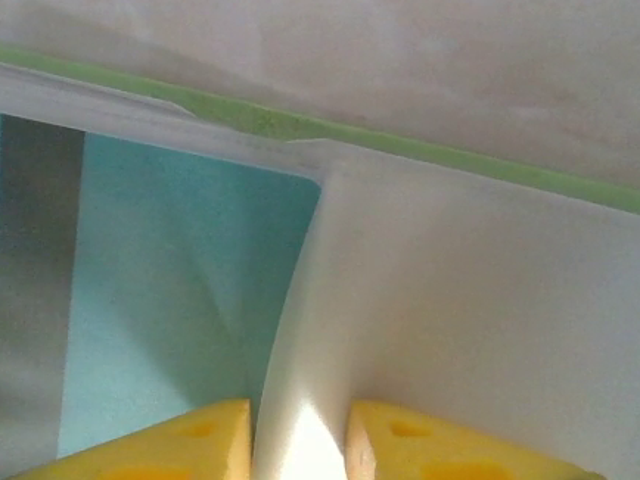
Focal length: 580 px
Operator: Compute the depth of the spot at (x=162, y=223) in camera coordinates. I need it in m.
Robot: 0.087
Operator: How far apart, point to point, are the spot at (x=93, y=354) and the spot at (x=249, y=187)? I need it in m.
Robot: 0.038
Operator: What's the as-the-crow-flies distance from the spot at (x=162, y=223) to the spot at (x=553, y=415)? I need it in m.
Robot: 0.062
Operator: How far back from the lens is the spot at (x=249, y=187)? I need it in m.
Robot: 0.084
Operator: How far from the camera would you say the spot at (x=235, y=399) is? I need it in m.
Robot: 0.089
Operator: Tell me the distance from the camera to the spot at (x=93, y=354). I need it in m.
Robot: 0.093
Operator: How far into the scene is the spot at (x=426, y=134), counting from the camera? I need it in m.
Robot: 0.082
